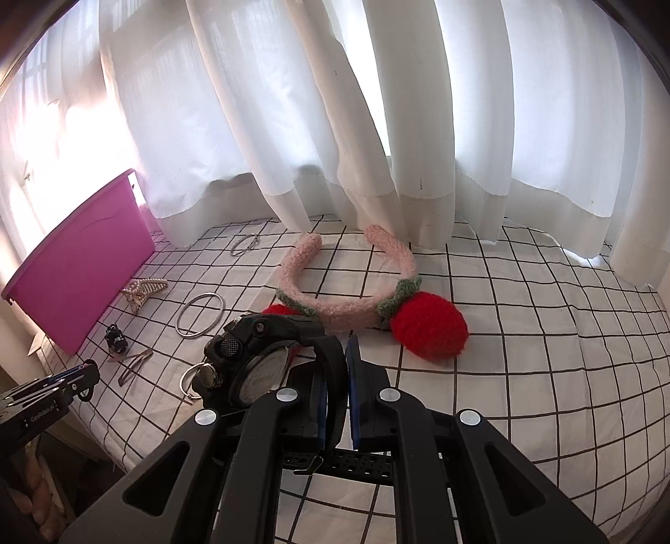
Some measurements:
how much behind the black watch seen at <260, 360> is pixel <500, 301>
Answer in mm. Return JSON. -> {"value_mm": 137}
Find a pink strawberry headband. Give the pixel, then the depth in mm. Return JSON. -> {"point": [348, 310], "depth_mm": 214}
